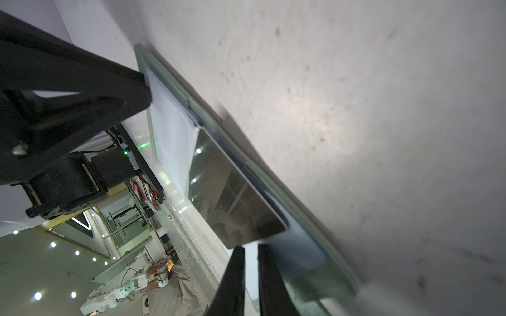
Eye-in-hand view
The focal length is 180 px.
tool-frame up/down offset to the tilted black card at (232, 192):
29 mm up
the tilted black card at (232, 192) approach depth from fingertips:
13 mm
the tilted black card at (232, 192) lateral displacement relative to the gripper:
10 mm to the left
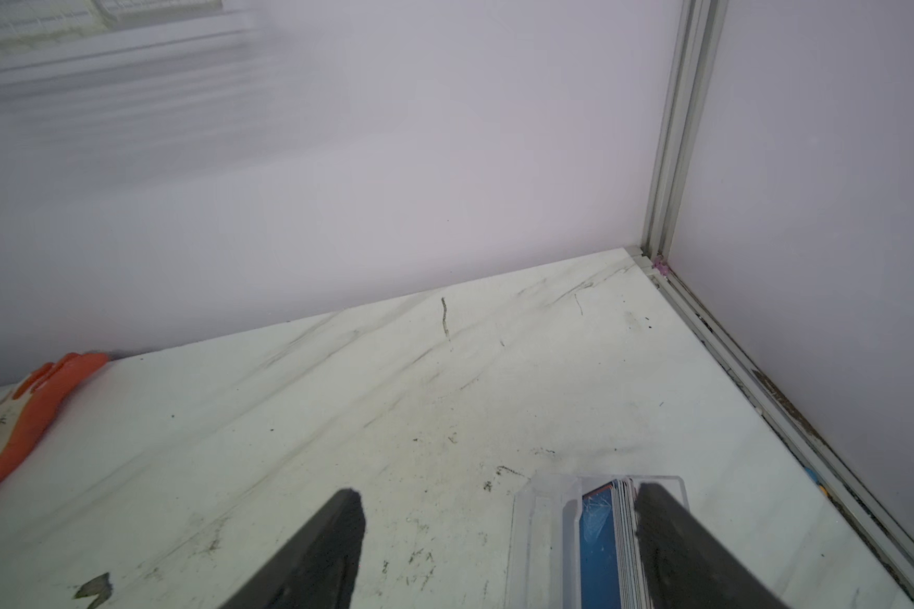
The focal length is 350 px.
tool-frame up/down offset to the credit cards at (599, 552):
144 mm down
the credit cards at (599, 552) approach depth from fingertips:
72 mm
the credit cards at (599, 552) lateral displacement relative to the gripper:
67 mm to the right
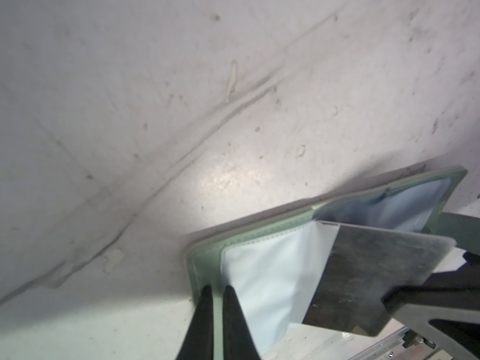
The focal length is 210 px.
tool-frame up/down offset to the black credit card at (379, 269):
3 mm up
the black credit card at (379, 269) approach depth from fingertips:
11 mm
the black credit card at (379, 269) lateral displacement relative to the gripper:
79 mm to the right
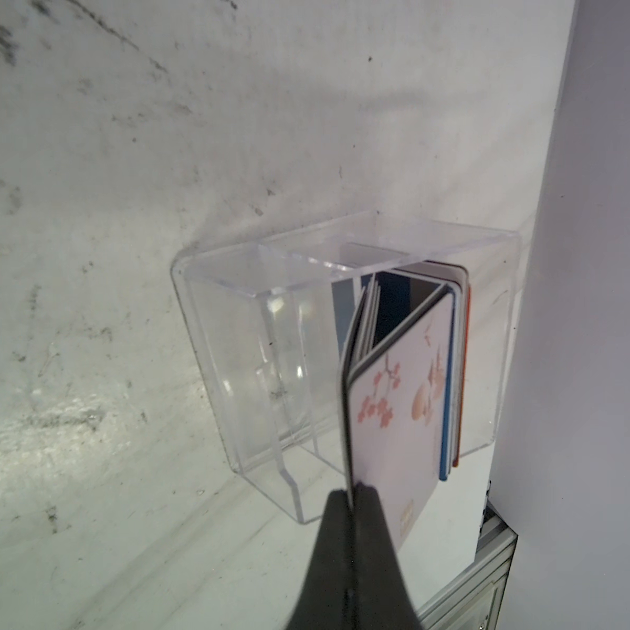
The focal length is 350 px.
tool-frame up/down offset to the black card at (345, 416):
28 mm up
